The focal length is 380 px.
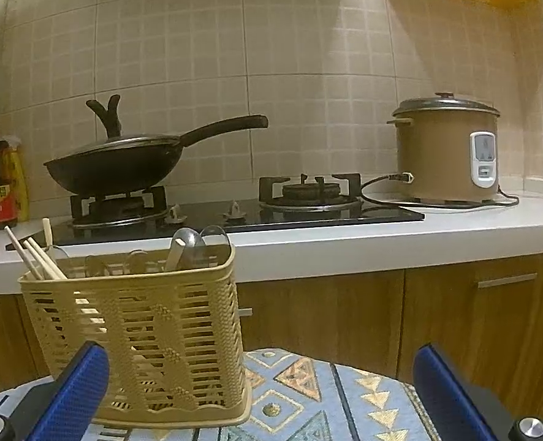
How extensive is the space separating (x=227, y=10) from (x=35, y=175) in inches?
29.86

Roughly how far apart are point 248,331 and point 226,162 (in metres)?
0.63

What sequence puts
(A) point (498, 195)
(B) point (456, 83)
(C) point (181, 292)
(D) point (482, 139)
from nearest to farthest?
(C) point (181, 292)
(D) point (482, 139)
(A) point (498, 195)
(B) point (456, 83)

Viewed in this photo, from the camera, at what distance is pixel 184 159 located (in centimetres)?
103.4

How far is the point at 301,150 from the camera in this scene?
41.79 inches

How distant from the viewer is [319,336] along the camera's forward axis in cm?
52.9

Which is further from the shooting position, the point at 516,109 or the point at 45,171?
the point at 516,109

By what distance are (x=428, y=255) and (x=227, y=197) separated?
66.4 cm

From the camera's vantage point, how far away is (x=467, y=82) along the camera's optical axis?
107.2 cm

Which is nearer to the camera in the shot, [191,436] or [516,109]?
[191,436]

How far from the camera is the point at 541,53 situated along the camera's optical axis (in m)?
0.94

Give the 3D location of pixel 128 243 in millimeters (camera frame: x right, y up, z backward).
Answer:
(-213, -32, -533)

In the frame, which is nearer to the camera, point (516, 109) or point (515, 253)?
point (515, 253)

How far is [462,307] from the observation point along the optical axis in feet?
1.79

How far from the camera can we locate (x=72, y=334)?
10.62 inches

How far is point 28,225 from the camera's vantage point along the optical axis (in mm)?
861

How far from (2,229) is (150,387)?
2.734ft

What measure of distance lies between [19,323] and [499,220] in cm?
81.0

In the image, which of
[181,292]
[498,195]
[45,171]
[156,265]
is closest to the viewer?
[181,292]

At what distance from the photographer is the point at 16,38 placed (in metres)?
0.91

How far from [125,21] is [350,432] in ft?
3.75

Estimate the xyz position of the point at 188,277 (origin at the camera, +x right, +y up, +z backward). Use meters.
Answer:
(-0.059, -0.040, -0.260)

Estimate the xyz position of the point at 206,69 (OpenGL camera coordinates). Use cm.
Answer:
(-18.2, 43.1, -100.2)
